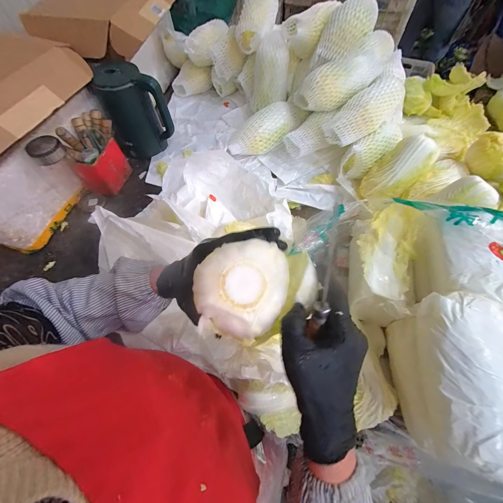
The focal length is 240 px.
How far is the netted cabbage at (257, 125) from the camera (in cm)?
74.7
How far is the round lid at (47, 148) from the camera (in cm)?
52.9
